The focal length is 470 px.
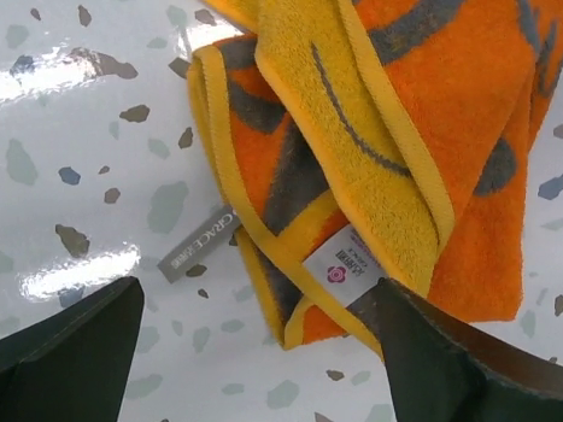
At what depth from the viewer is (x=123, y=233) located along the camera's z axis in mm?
224

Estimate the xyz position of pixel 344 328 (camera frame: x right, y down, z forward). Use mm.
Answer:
(30, 56, 224)

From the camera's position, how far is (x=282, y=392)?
252 millimetres

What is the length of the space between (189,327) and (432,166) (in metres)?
0.141

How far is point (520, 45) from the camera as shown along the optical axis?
193 millimetres

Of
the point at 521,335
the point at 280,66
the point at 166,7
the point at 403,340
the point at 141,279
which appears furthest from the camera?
the point at 521,335

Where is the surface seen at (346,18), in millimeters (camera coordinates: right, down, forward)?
(26, -76, 186)

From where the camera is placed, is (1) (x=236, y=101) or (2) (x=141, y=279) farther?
(2) (x=141, y=279)

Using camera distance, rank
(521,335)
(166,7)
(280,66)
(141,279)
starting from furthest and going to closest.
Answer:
(521,335) > (141,279) > (166,7) > (280,66)

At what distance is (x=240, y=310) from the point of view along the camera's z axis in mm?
240

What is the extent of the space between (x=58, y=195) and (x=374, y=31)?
15.7 cm

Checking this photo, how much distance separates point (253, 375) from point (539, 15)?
227 millimetres

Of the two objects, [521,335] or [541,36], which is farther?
[521,335]

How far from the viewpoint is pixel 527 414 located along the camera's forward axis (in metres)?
0.060

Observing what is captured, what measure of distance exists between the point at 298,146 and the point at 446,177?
6.2cm

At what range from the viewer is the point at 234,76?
0.194 m

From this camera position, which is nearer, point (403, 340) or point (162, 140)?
point (403, 340)

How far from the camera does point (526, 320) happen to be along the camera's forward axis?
266 millimetres

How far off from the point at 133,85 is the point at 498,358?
0.186 metres

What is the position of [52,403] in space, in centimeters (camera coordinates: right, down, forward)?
(-4.4, 3.7, 9.0)

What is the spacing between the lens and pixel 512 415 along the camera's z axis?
2.51 inches

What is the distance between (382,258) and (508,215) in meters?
0.075

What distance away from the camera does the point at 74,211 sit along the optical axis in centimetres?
21.9
